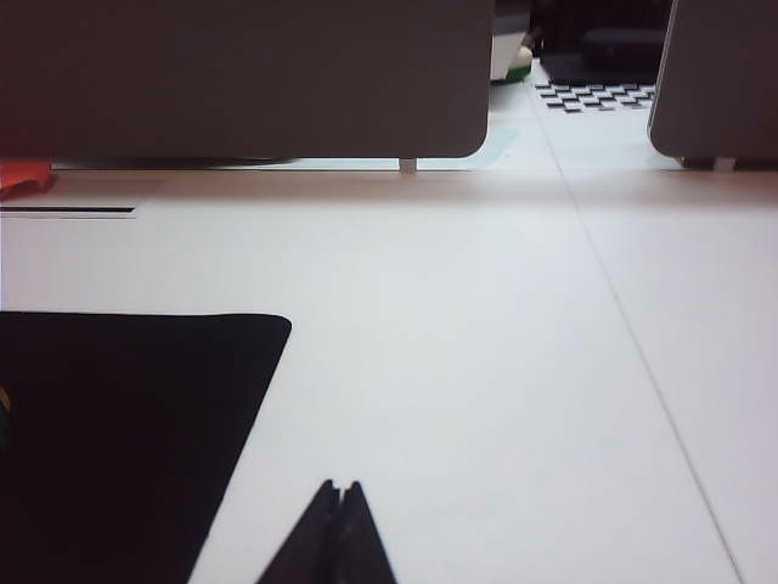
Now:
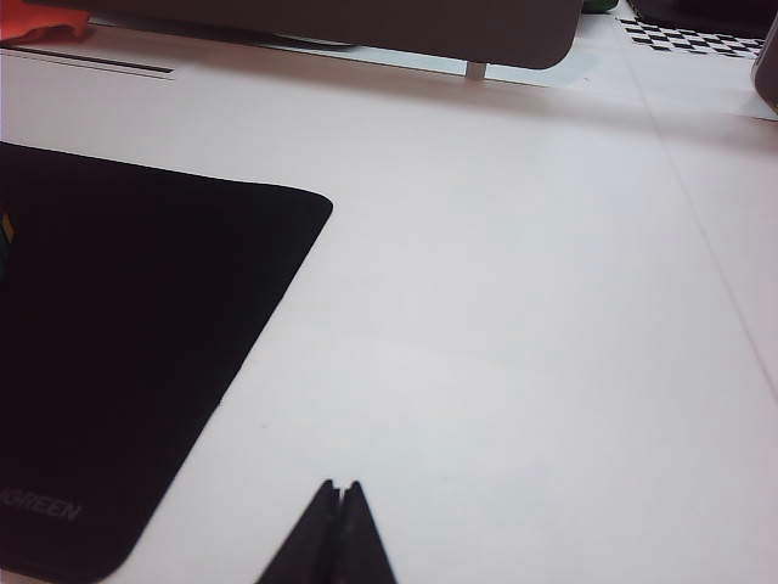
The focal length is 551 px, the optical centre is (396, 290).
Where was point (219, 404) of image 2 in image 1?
[210, 538]
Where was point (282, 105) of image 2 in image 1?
[237, 228]
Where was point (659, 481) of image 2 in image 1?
[588, 542]
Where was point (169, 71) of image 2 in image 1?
[130, 210]
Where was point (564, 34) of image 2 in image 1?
[479, 123]
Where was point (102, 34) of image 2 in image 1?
[64, 180]
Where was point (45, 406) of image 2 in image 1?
[62, 566]
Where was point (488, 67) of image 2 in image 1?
[418, 161]
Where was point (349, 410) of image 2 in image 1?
hidden
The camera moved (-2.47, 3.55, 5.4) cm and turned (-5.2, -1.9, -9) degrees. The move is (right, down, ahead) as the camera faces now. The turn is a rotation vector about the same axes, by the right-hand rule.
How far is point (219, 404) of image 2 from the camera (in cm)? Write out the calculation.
Same point in image 1: (210, 538)
Lens distortion: small
With the camera's turn undone = (210, 538) rotated by (5.2, 1.9, 9) degrees = (205, 449)
Disparity in y = 449 - 404 = 45 px
Pixels from centre = 449 - 290 = 159 px
Depth = (focal length * move down - pixels from centre * move ahead) / disparity = (551 * 3.55 - 159 * 5.4) / 45 = (1956.05 - 858.6) / 45 = 1097.45 / 45 = 24.4 cm
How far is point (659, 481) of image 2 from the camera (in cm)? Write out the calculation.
Same point in image 1: (588, 542)
Lens distortion: small
With the camera's turn undone = (588, 542) rotated by (5.2, 1.9, 9) degrees = (564, 513)
Disparity in x = 564 - 659 = -95 px
Pixels from centre = 564 - 396 = 168 px
Depth = (focal length * move right - pixels from centre * move ahead) / disparity = (551 * (-2.47) - 168 * 5.4) / (-95) = (-1360.97 - 907.2) / (-95) = -2268.17 / (-95) = 23.9 cm
